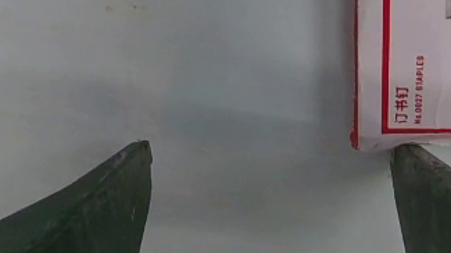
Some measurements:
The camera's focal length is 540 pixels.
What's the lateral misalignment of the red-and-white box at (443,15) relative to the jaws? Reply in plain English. About 40mm right, I think.
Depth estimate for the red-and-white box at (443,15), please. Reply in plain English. It's about 125mm away.
